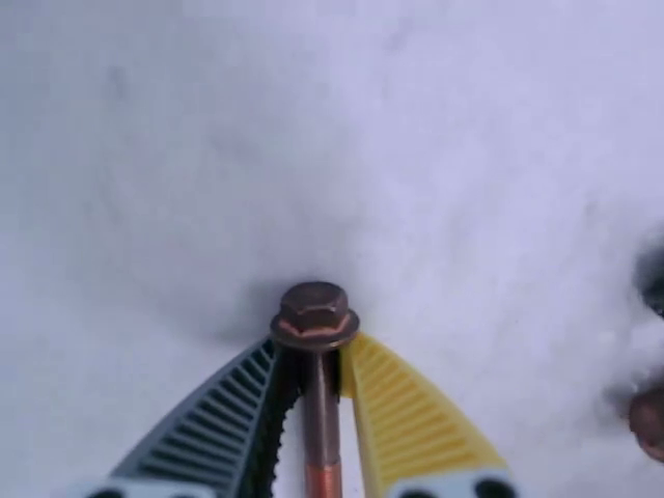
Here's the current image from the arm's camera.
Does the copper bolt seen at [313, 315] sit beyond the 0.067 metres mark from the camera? Yes
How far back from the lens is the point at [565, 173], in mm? Around 123 millimetres.
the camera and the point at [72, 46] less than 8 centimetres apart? No
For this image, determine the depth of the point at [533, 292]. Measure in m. It's 0.132 metres away.
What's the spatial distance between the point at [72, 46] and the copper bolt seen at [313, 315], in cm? Around 8.1 centimetres.
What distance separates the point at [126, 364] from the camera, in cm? Close to 12.5 centimetres.
